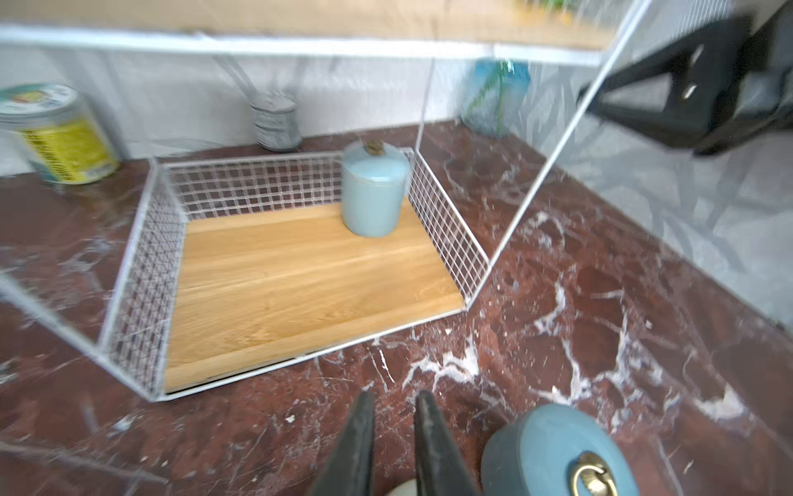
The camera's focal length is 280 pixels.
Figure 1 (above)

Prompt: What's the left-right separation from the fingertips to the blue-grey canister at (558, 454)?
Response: 10.0 centimetres to the right

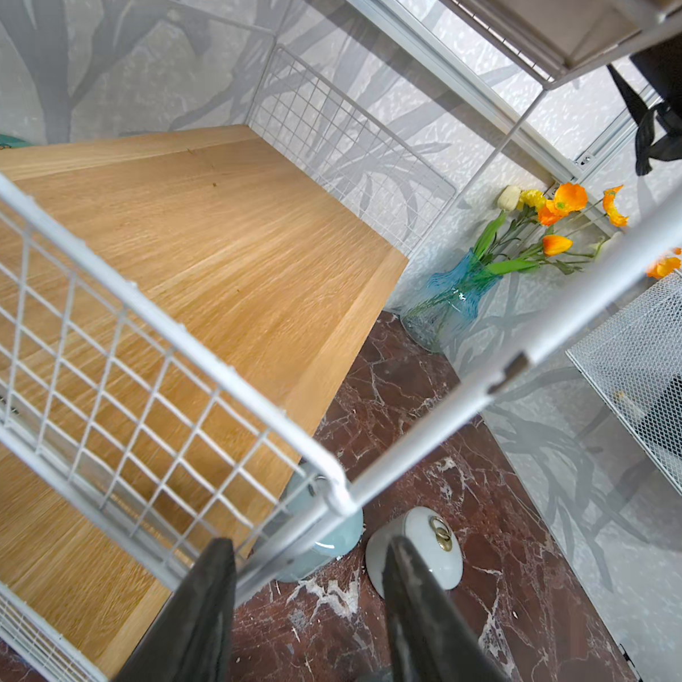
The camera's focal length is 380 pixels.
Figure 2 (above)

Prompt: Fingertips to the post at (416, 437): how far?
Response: ~5.1 centimetres

